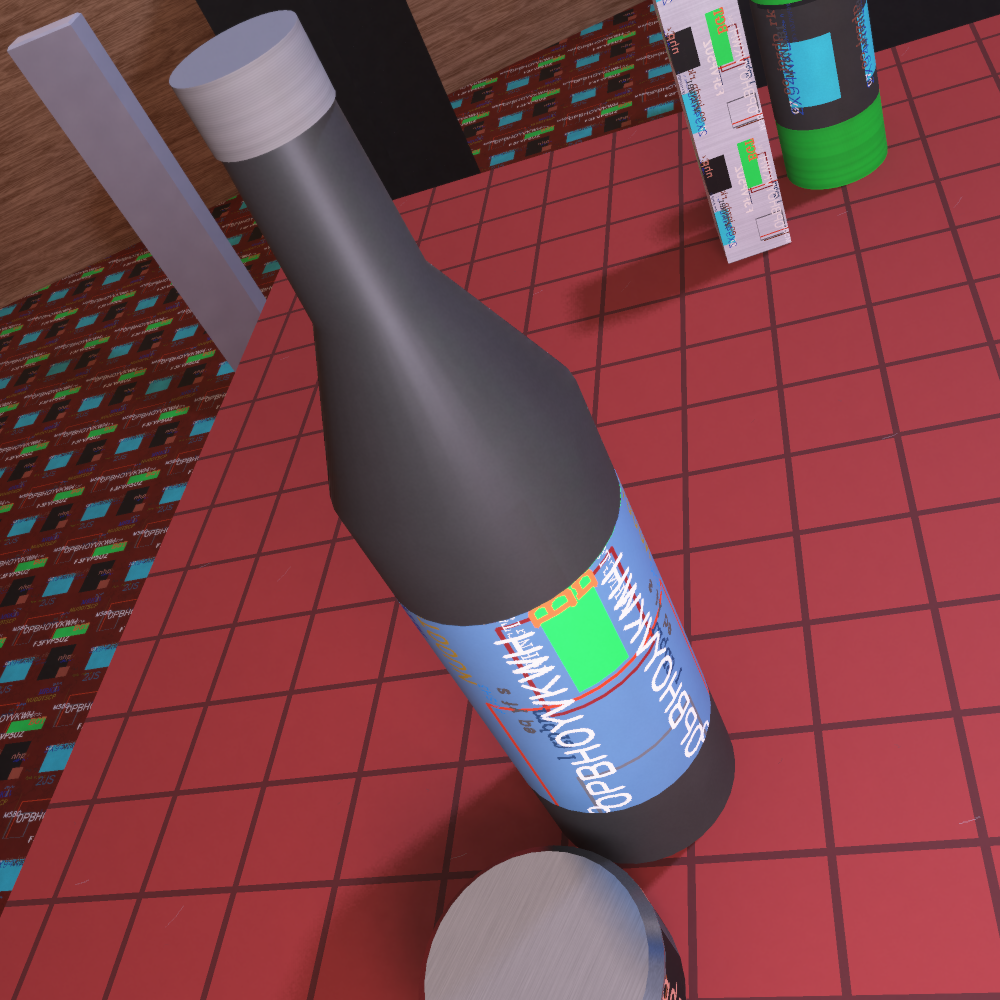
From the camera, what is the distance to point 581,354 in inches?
24.17

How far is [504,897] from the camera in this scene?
361 mm

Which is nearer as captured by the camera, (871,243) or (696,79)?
(696,79)

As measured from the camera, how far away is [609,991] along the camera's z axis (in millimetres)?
327

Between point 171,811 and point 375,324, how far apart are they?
331 mm

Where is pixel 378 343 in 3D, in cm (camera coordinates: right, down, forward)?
(-2.9, -3.7, 25.0)

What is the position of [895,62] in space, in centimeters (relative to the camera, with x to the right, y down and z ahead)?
(26.3, -29.1, 70.4)

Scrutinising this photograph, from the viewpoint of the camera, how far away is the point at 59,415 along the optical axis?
8.931ft

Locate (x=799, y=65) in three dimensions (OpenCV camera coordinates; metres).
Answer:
(0.165, -0.240, 0.584)

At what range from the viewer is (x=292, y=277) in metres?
0.245

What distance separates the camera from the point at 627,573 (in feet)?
1.008

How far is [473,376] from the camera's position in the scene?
258mm

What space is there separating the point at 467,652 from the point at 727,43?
0.375 meters

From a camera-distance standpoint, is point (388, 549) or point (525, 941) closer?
point (388, 549)

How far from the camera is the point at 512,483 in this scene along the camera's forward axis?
26.5 cm

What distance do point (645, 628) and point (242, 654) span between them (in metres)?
0.291

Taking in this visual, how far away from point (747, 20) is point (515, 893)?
181.5cm

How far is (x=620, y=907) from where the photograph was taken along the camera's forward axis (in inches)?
13.54

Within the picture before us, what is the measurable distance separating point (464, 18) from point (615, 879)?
312.3 centimetres

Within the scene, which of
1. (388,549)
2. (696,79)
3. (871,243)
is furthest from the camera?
(871,243)

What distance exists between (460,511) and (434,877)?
0.696ft

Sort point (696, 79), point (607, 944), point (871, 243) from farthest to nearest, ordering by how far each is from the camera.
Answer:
point (871, 243), point (696, 79), point (607, 944)

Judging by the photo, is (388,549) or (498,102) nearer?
(388,549)
